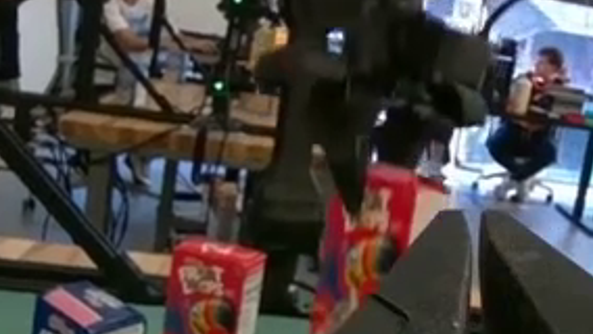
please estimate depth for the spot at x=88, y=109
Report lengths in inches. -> 74.7in
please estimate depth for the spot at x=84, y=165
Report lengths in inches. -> 73.6in
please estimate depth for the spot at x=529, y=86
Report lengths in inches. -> 160.6in
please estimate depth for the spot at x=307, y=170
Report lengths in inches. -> 29.6in
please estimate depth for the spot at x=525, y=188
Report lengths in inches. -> 171.5in
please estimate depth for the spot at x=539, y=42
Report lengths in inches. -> 178.9in
